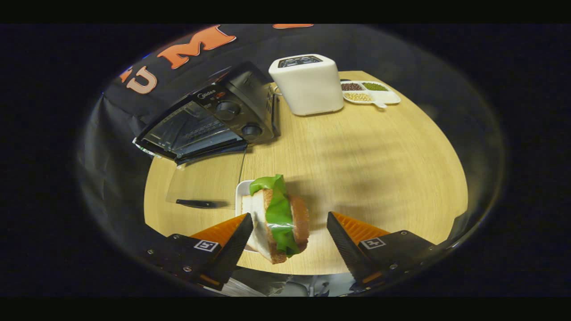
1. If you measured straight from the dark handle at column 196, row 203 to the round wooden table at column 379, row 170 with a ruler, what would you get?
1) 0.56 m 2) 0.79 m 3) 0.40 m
3
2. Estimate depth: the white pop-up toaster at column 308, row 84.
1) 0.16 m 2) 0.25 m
2
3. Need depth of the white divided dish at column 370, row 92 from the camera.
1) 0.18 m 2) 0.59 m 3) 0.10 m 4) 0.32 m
4
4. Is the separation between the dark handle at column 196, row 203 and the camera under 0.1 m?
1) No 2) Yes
1
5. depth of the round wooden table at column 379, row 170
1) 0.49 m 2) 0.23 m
2
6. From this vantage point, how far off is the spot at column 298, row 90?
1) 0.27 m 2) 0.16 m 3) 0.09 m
1
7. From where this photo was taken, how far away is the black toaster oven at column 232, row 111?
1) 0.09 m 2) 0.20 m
2
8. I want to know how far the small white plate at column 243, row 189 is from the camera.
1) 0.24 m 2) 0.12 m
1
